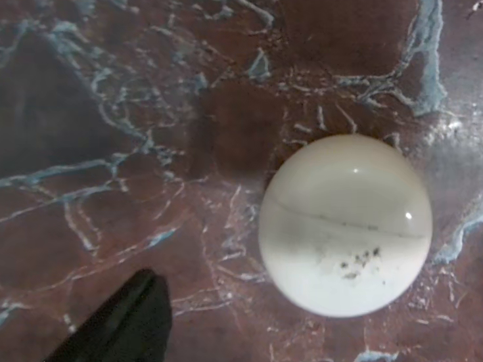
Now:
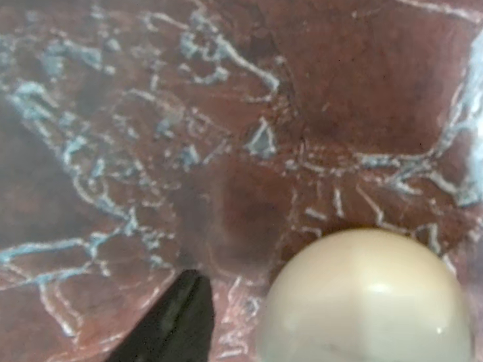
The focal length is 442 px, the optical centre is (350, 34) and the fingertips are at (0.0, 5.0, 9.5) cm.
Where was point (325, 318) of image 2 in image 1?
[314, 198]
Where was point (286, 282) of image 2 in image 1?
[278, 183]
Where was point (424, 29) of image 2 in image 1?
out of view
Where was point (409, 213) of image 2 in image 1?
[377, 123]
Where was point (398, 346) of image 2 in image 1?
[372, 214]
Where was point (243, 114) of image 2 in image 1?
[244, 45]
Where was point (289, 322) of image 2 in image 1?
[286, 201]
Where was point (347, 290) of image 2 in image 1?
[330, 175]
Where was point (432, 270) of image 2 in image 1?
[396, 163]
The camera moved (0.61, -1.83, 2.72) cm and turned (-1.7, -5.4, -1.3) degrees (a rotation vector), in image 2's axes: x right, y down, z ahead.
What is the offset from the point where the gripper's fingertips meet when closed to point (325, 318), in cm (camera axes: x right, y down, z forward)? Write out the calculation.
In image 1: (314, 198)
Lens distortion: small
Corrected for the turn = (314, 198) rotated by (1.7, 5.4, 1.3) degrees = (352, 182)
Disparity in y = 182 − 318 = -136 px
Pixels from centre = 182 − 34 = 148 px
Depth = (focal length × move down − pixels from centre × move ahead) ÷ disparity = (442 × (-1.83) − 148 × 2.72) ÷ (-136) = (-808.86 − 402.56) ÷ (-136) = -1211.42 ÷ (-136) = 8.9 cm
Right of the camera ≈ -0.5 cm
Down from the camera ≈ 5.4 cm
From the fingertips = (right, down, depth) − fingertips = (-0.5, 5.4, 8.9) − (0.0, 5.0, 9.5) = (-0.5, 0.4, -0.6) cm
Is that point where the fingertips would close? yes
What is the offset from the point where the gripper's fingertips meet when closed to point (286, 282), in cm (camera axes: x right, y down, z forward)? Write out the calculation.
In image 1: (278, 183)
Lens distortion: small
Corrected for the turn = (278, 183) rotated by (1.7, 5.4, 1.3) degrees = (318, 166)
Disparity in y = 166 − 282 = -116 px
Pixels from centre = 166 − 34 = 132 px
Depth = (focal length × move down − pixels from centre × move ahead) ÷ disparity = (442 × (-1.83) − 132 × 2.72) ÷ (-116) = (-808.86 − 359.04) ÷ (-116) = -1167.9 ÷ (-116) = 10.1 cm
Right of the camera ≈ -1.5 cm
Down from the camera ≈ 5.3 cm
From the fingertips = (right, down, depth) − fingertips = (-1.5, 5.3, 10.1) − (0.0, 5.0, 9.5) = (-1.5, 0.3, 0.6) cm
Is that point where the fingertips would close? yes
